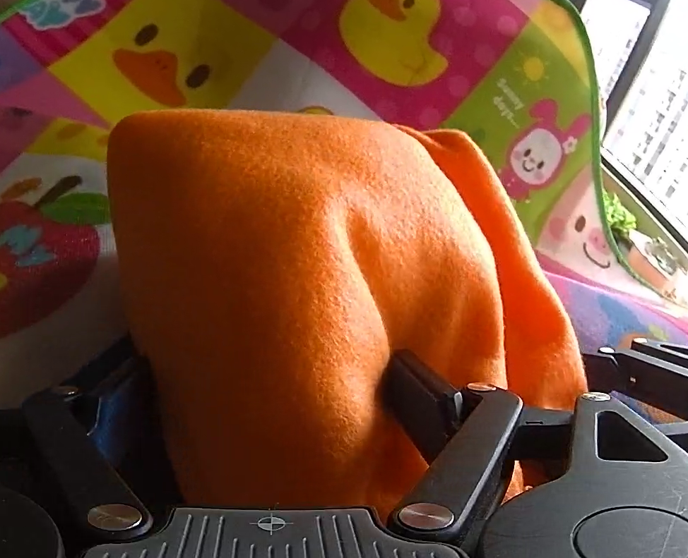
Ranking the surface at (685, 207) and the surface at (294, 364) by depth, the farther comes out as the surface at (685, 207).
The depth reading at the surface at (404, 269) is 13.3 centimetres.
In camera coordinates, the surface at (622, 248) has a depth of 206.0 centimetres.
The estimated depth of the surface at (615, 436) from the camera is 8.8 centimetres.
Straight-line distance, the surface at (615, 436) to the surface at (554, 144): 54.0 centimetres.
